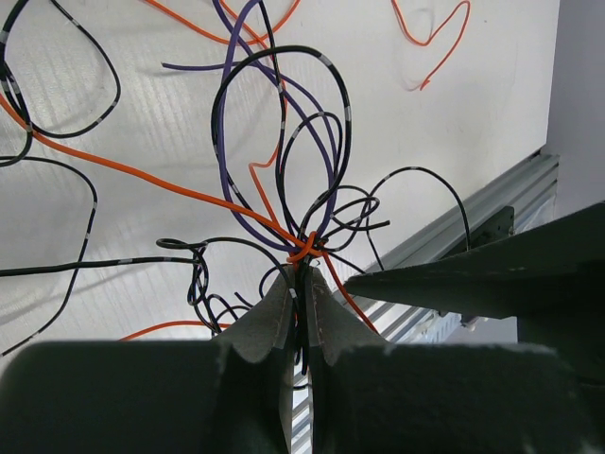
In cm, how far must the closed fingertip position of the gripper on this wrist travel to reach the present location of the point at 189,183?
9.1

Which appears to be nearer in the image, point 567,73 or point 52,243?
point 52,243

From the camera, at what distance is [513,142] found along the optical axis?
0.49m

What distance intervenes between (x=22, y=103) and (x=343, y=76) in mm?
190

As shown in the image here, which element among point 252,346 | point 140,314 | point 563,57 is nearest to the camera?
point 252,346

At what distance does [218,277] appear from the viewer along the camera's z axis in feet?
0.74

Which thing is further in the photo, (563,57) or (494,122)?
(563,57)

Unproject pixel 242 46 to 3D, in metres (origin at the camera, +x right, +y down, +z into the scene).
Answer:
(-0.034, -0.102, 0.203)

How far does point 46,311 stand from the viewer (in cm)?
16.8

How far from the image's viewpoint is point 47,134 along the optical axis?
0.507ft

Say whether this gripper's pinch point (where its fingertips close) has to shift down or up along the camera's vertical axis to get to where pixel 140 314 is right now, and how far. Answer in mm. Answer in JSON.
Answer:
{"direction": "down", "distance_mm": 26}

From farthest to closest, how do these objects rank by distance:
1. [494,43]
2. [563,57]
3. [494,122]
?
[563,57]
[494,122]
[494,43]

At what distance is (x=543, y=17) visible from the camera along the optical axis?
47.5 cm

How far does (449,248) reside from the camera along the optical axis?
0.42m

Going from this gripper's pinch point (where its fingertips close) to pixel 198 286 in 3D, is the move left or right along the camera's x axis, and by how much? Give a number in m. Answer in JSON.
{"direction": "left", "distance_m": 0.059}

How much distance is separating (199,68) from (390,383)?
0.651ft

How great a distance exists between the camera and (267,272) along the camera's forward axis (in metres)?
0.25

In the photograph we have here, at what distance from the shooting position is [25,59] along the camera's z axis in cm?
14.5

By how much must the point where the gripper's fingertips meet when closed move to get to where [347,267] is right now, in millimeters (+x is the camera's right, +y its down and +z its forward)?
(37, 11, 158)

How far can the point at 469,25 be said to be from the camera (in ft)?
1.18

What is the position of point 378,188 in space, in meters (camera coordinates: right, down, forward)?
(0.062, -0.037, 0.313)

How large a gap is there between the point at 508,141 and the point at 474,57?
14.9 cm

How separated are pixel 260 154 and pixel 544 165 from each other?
564mm

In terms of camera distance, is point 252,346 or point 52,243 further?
point 52,243

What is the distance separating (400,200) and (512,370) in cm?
31.8

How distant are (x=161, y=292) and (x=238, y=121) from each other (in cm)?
10.6

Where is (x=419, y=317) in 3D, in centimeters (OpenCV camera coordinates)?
(12.6, 9.2, 40.6)
